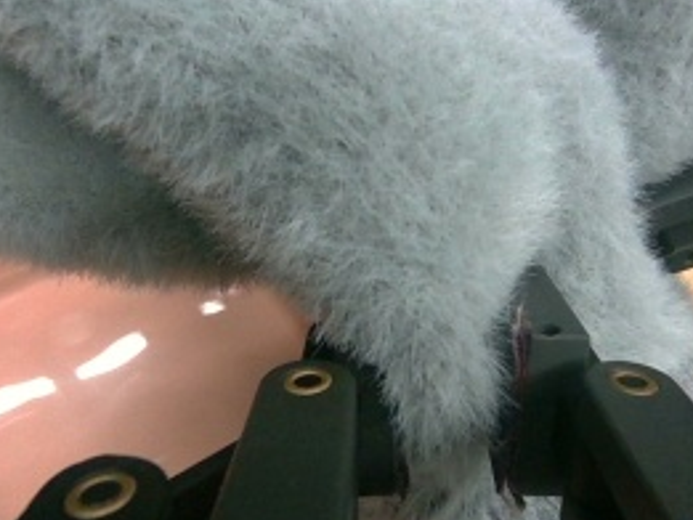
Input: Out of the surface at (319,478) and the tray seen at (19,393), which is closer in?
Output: surface at (319,478)
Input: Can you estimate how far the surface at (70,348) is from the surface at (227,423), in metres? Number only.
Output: 0.078
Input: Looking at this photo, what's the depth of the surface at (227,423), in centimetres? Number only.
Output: 26.4
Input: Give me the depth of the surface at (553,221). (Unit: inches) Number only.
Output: 3.5
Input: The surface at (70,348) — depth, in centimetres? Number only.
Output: 26.6
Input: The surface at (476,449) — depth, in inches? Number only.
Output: 3.3
